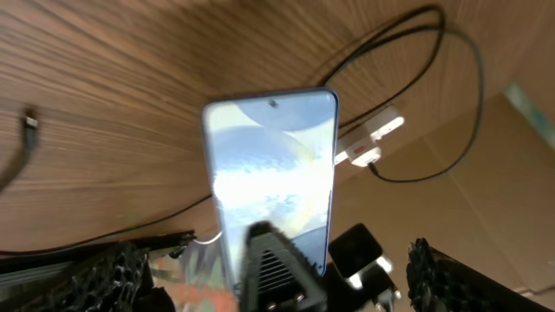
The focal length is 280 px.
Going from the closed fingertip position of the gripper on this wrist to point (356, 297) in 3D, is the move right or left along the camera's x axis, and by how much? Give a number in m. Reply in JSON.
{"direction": "right", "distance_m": 0.063}

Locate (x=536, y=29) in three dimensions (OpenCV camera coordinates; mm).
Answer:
(395, -194, 428)

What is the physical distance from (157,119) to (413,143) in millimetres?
739

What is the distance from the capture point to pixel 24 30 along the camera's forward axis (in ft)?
0.453

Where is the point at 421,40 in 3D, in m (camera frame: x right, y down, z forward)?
(0.158, -0.129, 0.309)

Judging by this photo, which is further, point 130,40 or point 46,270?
point 46,270

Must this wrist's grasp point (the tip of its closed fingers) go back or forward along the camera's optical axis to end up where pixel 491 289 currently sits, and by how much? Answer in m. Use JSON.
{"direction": "back", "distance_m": 0.033}

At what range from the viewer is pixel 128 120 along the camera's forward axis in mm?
227

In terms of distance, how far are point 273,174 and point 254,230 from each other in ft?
0.142

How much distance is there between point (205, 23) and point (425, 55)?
0.943ft

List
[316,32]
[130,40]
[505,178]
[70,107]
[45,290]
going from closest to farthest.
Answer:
[45,290] → [130,40] → [70,107] → [316,32] → [505,178]

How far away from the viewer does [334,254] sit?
0.799 feet

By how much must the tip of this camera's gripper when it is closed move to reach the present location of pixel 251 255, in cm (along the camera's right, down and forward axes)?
(-1.6, 3.0, 8.8)

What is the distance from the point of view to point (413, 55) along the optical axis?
33.5cm

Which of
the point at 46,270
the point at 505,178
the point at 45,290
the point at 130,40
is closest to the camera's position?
the point at 45,290

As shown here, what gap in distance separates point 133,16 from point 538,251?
34.78 inches

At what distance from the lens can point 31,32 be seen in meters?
0.140

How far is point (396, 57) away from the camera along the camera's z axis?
32.1cm

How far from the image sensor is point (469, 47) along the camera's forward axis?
1.249 feet

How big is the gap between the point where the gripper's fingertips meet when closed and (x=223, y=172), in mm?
69

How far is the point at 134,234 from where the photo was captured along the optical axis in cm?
47.6

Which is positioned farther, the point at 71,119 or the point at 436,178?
the point at 436,178

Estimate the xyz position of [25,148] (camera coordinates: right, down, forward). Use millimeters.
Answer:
(-186, -6, 205)

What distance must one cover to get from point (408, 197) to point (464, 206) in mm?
135

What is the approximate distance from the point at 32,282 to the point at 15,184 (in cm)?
25.0

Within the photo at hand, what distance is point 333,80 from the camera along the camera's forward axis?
306mm
